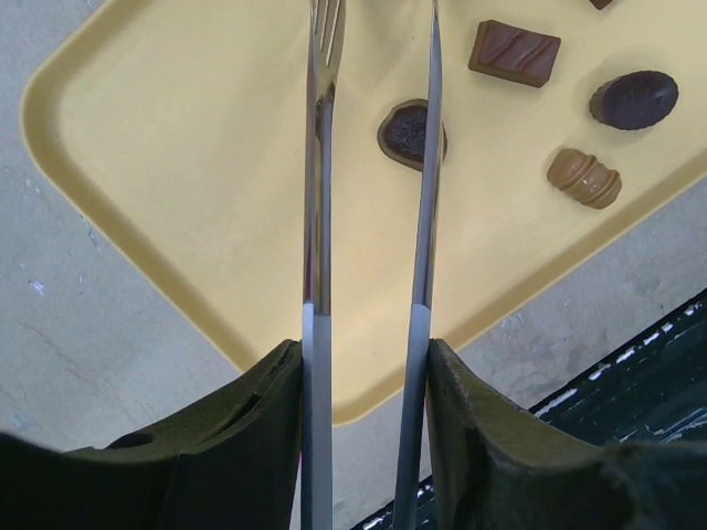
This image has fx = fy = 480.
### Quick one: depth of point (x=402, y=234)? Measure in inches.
9.3 inches

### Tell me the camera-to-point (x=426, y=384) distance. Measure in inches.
5.1 inches

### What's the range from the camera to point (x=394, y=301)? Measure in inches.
9.8 inches

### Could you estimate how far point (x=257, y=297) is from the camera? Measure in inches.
9.8 inches

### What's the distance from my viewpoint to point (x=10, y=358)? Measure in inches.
10.5 inches

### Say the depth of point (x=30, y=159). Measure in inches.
9.3 inches

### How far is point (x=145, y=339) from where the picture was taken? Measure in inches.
10.3 inches

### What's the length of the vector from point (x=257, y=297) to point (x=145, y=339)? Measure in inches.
2.6 inches

